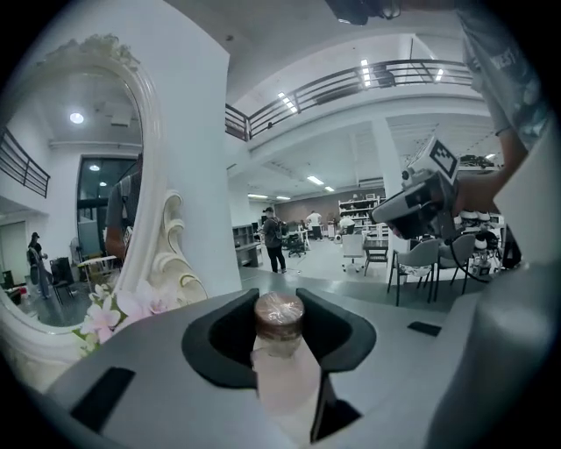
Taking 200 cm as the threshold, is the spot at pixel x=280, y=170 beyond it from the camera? yes
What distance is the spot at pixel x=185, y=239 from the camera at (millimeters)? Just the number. 279
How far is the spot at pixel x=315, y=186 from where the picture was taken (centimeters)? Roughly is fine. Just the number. 481
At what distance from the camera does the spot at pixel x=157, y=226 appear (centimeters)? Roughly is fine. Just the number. 20
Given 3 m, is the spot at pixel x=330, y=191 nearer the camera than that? no
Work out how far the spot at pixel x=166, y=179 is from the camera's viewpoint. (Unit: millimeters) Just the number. 223
